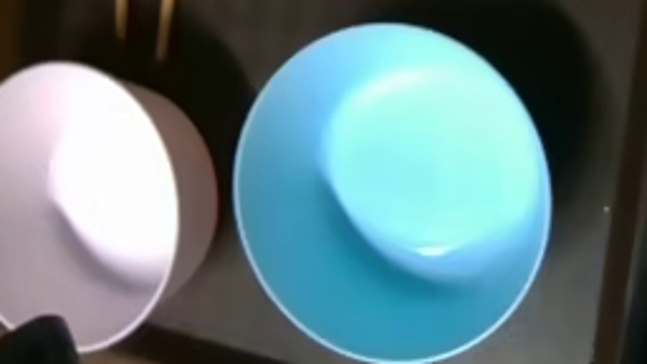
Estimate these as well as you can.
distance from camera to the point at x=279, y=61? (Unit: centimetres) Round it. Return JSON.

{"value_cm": 35}

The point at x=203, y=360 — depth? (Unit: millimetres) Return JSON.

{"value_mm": 387}

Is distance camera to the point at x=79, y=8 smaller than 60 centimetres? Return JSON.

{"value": true}

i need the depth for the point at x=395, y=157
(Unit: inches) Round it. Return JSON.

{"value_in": 13}

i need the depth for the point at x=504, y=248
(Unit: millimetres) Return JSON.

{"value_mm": 305}

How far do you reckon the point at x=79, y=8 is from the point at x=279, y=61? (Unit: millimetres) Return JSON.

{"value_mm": 112}

